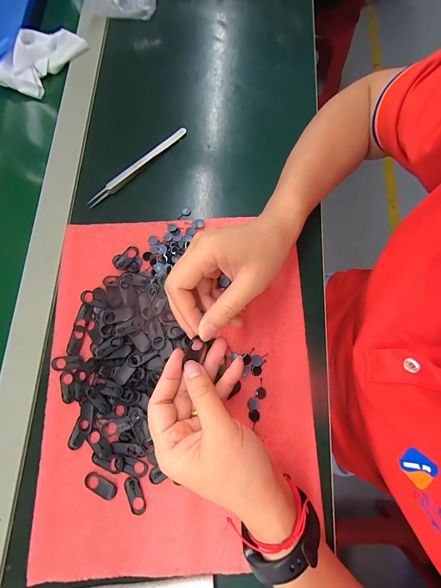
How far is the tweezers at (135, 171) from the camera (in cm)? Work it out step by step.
Opposite edges: (88, 206), (186, 129)
Actual size across the line of sight: about 15.5 cm
Apparent size = sqrt((186 - 88)^2 + (206 - 129)^2) = 125 px
Focal length: about 260 px
Distance from the camera = focal length * actual size / apparent size = 260 * 15.5 / 125 = 32.2 cm
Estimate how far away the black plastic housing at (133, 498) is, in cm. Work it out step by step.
Opposite edges: (129, 476), (141, 514)
Actual size across the line of sight: about 3.6 cm
Apparent size = sqrt((141 - 129)^2 + (514 - 476)^2) = 40 px
Distance from the camera = focal length * actual size / apparent size = 260 * 3.6 / 40 = 23.4 cm
